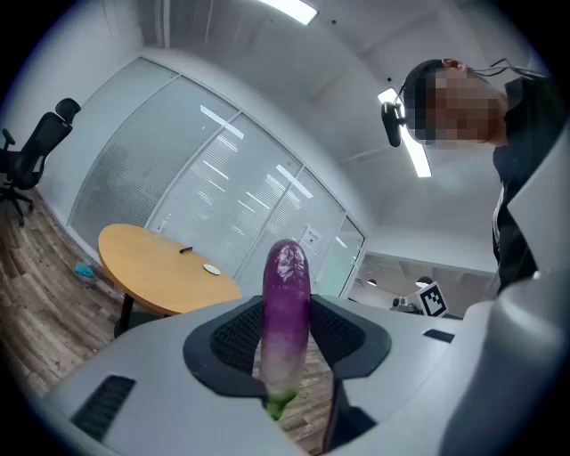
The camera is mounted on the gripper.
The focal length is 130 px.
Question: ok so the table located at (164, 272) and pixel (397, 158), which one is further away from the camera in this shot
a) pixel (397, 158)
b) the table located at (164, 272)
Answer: a

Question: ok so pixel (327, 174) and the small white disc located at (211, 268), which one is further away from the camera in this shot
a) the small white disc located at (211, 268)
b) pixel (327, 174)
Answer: b

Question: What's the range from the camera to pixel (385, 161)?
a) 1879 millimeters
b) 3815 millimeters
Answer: a

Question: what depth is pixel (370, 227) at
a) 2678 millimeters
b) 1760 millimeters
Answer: a

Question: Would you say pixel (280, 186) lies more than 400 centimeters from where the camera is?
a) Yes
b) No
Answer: b

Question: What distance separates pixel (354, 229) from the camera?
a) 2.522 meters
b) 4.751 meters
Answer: a

